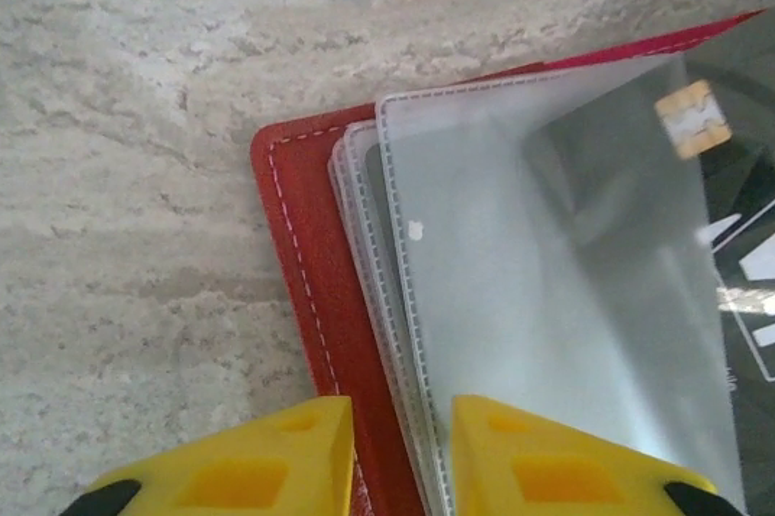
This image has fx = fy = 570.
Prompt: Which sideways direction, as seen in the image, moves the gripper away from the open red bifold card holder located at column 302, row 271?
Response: right

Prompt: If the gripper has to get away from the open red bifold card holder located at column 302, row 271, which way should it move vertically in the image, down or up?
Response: down

